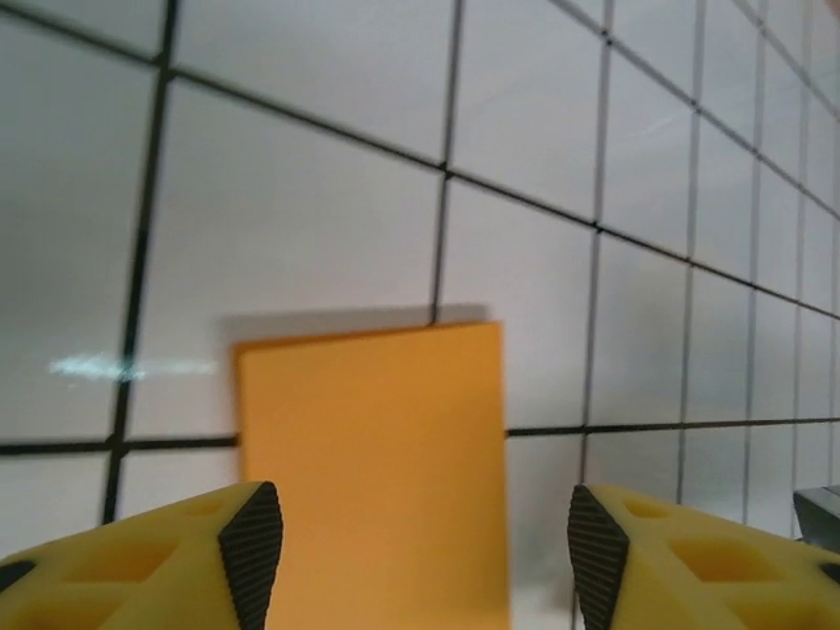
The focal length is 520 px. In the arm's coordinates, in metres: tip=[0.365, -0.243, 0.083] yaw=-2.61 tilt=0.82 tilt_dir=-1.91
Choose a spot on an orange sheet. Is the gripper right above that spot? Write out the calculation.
Orange sheet: at (374, 429)
Where the gripper would land: (260, 439)
Error right in the picture ≈ 0.040 m
Error up in the picture ≈ -0.001 m
Picture right, in the arm's axes = (cos(yaw), sin(yaw)) = (cos(-2.61), sin(-2.61)) = (-0.862, -0.507)
Picture up, in the arm's axes = (-sin(yaw), cos(yaw)) = (0.507, -0.862)
Move = error right × picture right + error up × picture up = 0.040 × (-0.862, -0.507) + (-0.001) × (0.507, -0.862) = (-0.035, -0.019) m
New position = tip + move = (0.365, -0.243) + (-0.035, -0.019) = (0.330, -0.262) m
Distance to move = √((-0.035)² + (-0.019)²) = 0.040 m
Lined up (within 0.02 m)? 0.040 ≥ 0.02, so no
